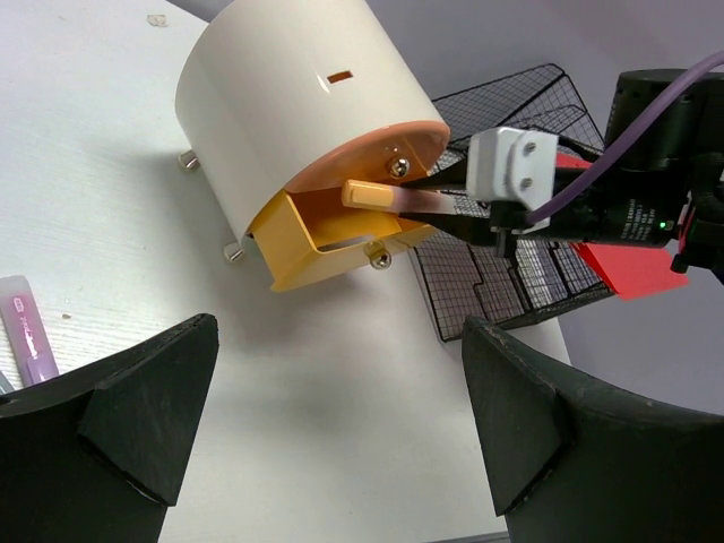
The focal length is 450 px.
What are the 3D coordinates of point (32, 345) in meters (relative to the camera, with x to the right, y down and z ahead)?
(-0.262, 0.057, 0.357)

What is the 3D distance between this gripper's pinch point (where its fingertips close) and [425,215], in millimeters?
252

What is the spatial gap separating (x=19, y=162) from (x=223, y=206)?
0.195 metres

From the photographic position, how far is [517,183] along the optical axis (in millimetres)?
250

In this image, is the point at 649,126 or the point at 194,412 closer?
the point at 194,412

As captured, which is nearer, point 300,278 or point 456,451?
point 300,278

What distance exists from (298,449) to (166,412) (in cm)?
38.7

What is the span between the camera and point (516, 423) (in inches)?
3.87

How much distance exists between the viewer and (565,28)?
72.5 centimetres

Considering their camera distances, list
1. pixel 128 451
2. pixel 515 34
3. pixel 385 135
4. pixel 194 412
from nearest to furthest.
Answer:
pixel 128 451, pixel 194 412, pixel 385 135, pixel 515 34

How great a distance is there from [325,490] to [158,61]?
561 mm

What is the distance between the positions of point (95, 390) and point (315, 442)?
16.96 inches

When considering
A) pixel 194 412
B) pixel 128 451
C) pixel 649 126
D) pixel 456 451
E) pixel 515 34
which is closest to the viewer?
pixel 128 451

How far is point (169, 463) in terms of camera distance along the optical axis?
113 mm

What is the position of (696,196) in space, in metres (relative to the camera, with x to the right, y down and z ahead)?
(0.218, -0.051, 0.279)

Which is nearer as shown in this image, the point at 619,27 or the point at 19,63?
the point at 19,63

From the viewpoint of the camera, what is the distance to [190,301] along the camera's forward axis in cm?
46.5

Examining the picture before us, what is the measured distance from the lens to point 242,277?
51.4cm

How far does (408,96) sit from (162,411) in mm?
355

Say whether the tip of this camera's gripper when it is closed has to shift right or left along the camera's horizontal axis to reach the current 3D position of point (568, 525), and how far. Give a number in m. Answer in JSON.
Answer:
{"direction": "right", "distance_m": 0.043}

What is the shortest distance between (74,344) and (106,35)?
392 millimetres

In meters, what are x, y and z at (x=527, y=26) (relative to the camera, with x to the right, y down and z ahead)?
(0.284, -0.406, 0.716)

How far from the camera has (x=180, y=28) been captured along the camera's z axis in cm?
61.8

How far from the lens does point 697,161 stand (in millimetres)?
278

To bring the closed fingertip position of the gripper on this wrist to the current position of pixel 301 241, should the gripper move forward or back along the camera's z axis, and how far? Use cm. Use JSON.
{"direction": "forward", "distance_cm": 21.9}

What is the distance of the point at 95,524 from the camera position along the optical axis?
0.083 metres

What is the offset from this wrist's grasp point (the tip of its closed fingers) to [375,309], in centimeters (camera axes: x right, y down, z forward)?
(3.5, 3.0, 46.8)
